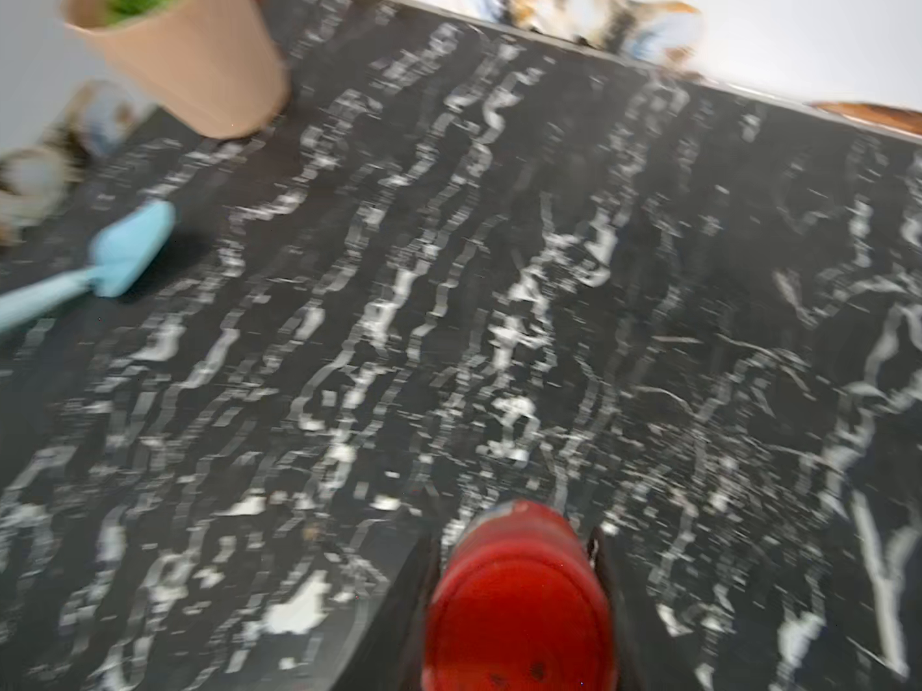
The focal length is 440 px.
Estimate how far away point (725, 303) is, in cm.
30.9
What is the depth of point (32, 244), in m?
0.43
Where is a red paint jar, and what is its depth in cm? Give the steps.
Pixel: (518, 632)
Edges: (433, 597), (606, 597)
Apparent size = 606 - 433 = 173 px
Real size ≈ 2.9 cm
Depth = focal length × real size / apparent size = 440 × 2.9 / 173 = 7.4 cm
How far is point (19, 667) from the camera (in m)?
0.28
